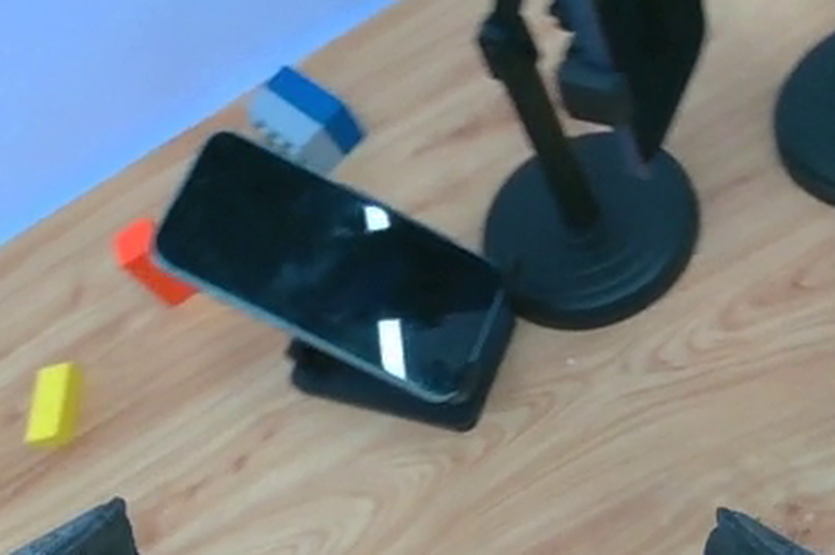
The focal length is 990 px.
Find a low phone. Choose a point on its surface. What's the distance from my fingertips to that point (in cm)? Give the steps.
Where the fingertips would meet: pixel (417, 525), depth ≈ 14.9 cm
Low phone: pixel (333, 285), depth ≈ 42.7 cm
Ahead = object depth - fingertip depth = 42.7 - 14.9 = 27.8 cm
Right of the fingertips ≈ -3.9 cm
Down from the fingertips ≈ -7.1 cm
Total distance = √(ahead² + right² + down²) = √(27.8² + (-3.9)² + (-7.1)²) = 29.0 cm
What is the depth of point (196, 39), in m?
0.637
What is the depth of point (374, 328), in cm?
42.7
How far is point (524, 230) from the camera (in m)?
0.507
